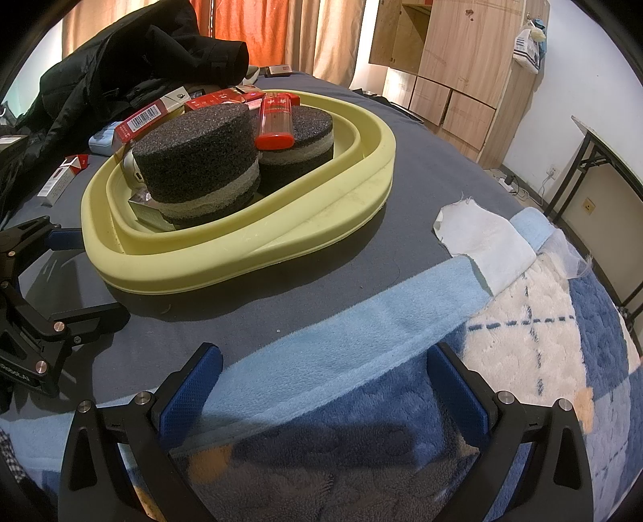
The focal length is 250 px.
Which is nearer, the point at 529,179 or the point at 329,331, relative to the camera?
the point at 329,331

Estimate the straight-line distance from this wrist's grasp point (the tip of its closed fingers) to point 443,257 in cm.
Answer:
11.0

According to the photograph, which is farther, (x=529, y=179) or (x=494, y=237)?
(x=529, y=179)

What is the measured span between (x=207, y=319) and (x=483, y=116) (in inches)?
69.84

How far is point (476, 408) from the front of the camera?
0.070 metres

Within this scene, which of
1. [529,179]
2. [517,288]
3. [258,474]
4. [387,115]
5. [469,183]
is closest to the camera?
[258,474]

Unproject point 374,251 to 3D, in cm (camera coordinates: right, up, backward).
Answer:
(3.6, 1.6, -17.2)

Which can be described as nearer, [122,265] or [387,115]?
[122,265]

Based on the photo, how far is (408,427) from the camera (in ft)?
0.352

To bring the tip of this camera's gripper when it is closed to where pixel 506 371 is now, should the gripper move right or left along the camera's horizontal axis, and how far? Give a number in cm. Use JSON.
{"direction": "right", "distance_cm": 10.8}

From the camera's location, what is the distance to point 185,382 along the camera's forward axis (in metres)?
0.083

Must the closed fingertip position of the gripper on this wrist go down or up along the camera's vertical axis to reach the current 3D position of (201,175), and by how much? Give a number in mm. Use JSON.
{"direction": "up", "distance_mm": 91}

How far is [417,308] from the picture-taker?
0.137m

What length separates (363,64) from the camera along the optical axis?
5.050 ft

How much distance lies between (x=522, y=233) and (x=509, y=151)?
6.279ft

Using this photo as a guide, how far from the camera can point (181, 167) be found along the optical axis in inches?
4.46

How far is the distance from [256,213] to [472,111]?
174.9 cm

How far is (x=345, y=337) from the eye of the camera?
4.99 inches

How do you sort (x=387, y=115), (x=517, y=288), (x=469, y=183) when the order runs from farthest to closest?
(x=387, y=115) > (x=469, y=183) > (x=517, y=288)

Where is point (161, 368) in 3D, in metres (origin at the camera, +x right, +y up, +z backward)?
(-0.095, -0.055, -0.121)

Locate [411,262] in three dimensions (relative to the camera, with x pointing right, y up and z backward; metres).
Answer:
(0.061, 0.008, -0.167)

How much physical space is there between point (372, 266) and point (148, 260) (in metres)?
0.134

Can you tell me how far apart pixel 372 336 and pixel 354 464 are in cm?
6.9

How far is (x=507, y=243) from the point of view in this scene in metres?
0.167

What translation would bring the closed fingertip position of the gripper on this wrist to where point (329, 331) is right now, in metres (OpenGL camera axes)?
(0.003, 0.007, -0.001)

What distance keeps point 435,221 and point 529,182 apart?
1938 mm

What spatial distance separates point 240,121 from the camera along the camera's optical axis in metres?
0.120
